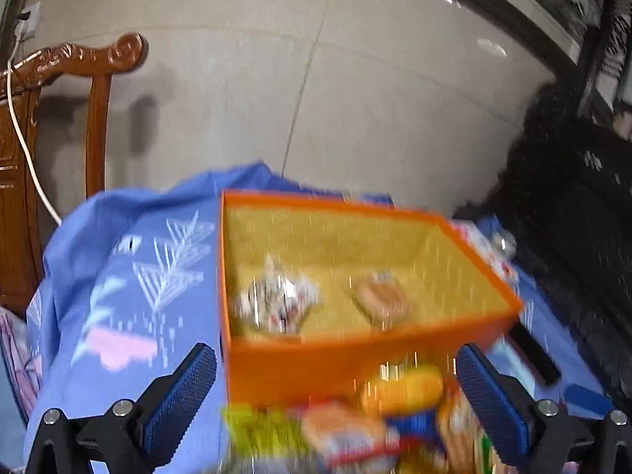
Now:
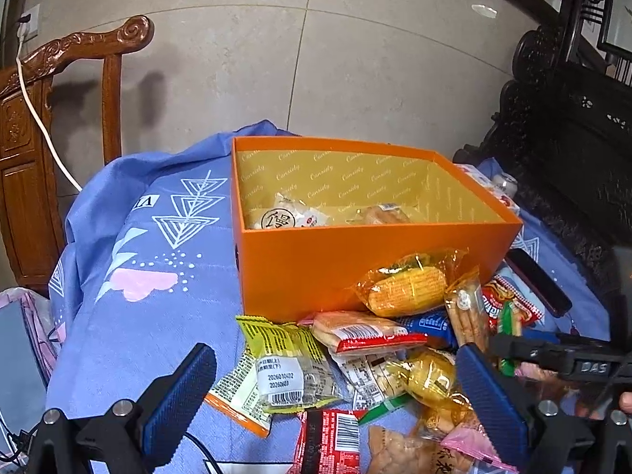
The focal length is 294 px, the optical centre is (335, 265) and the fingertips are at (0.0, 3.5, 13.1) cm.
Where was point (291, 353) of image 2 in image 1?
[277, 453]
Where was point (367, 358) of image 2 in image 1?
[355, 459]
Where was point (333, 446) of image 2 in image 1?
out of view
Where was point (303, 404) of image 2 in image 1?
out of view
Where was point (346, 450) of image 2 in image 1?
out of view
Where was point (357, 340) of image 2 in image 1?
[346, 455]
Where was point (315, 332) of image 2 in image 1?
[302, 431]
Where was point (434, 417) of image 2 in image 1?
out of view
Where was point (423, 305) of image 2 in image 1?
[416, 408]
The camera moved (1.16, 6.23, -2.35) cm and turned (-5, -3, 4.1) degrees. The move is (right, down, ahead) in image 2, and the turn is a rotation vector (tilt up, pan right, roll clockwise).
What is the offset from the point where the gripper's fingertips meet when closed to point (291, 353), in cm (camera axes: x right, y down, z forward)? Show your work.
In image 1: (277, 453)
Lens distortion: too large to triangulate
Estimated depth ≈ 23.0 cm
Right of the camera ≈ -3.6 cm
Down from the camera ≈ 7.2 cm
Offset = (right, down, depth) - fingertips = (-3.6, 7.2, 23.0) - (0.0, 3.5, 13.1) = (-3.6, 3.7, 9.9) cm
Would the fingertips close on that exact spot? no
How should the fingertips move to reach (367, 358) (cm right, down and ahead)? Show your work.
In image 1: (355, 459)
Lens distortion: too large to triangulate
Estimated depth ≈ 25.0 cm
Right of the camera ≈ 2.8 cm
Down from the camera ≈ 8.3 cm
Offset = (right, down, depth) - fingertips = (2.8, 8.3, 25.0) - (0.0, 3.5, 13.1) = (2.8, 4.8, 11.9) cm
Would the fingertips close on that exact spot? no
